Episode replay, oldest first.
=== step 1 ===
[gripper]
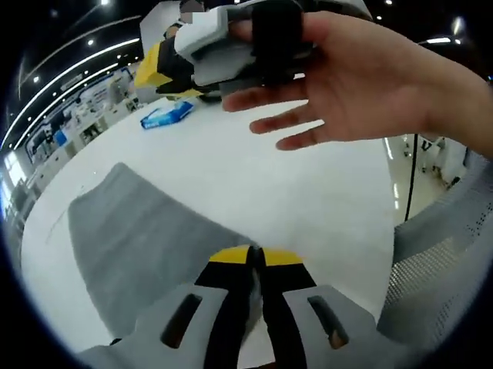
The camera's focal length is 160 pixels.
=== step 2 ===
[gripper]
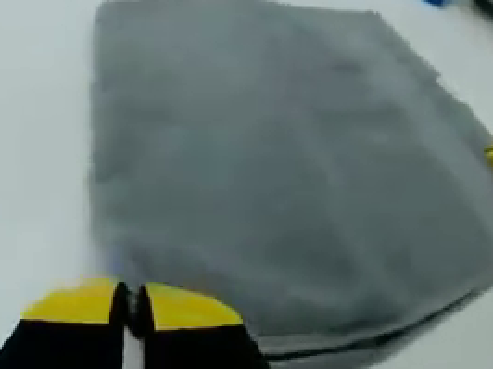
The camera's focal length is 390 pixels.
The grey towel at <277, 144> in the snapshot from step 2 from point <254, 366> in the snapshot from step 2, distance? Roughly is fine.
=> 8 inches
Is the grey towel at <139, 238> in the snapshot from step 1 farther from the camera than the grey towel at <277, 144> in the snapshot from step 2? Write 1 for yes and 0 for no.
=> 0
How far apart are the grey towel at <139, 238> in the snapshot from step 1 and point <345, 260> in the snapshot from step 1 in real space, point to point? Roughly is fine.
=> 9 inches
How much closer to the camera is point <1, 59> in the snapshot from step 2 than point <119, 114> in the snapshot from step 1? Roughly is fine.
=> 52 inches
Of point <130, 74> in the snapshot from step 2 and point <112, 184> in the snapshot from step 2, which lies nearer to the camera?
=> Point <112, 184> in the snapshot from step 2
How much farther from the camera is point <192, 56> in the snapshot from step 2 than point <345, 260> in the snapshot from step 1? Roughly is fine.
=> 7 inches
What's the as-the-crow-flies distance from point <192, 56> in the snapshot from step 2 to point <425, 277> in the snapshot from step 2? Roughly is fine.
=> 10 inches
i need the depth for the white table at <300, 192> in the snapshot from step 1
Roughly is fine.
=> 8 inches
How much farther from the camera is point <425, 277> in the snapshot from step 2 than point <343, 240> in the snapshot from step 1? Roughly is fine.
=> 3 inches
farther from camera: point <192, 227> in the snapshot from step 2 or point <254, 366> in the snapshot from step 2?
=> Point <192, 227> in the snapshot from step 2
